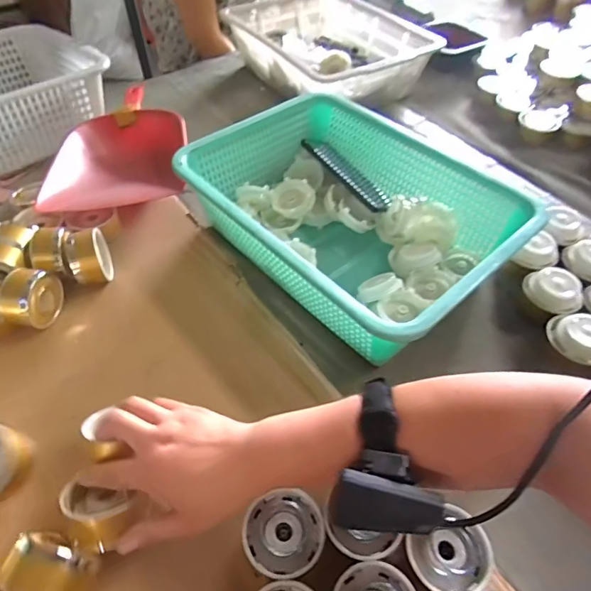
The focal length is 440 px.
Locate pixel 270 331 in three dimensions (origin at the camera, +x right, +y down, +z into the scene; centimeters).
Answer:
(-3.0, 4.3, 52.7)

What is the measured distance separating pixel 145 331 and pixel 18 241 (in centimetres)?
19.5

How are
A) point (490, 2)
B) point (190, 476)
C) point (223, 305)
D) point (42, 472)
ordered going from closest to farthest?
point (190, 476), point (42, 472), point (223, 305), point (490, 2)

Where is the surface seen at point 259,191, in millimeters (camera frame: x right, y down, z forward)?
(-52, -151, 632)

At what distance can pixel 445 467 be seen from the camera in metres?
0.316

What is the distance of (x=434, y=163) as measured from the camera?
572mm

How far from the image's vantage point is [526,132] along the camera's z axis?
718 mm

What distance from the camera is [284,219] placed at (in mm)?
632

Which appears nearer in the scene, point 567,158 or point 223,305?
point 223,305

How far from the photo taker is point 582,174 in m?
0.667

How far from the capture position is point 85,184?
61.5 cm

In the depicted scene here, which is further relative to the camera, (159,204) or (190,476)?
(159,204)

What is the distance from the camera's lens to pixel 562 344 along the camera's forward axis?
47.5cm

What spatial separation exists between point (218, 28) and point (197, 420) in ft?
3.154

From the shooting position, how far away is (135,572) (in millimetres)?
369

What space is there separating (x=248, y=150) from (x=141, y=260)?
0.223 meters

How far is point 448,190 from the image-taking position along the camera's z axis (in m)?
0.572

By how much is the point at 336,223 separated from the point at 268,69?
0.425 m

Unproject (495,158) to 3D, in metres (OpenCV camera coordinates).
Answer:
(0.321, -0.219, 0.699)

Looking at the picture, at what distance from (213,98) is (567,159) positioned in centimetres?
63.8

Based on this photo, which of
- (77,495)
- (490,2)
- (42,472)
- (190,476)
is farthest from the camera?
(490,2)

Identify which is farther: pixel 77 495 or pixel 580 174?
pixel 580 174

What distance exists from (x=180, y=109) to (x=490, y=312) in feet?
2.214
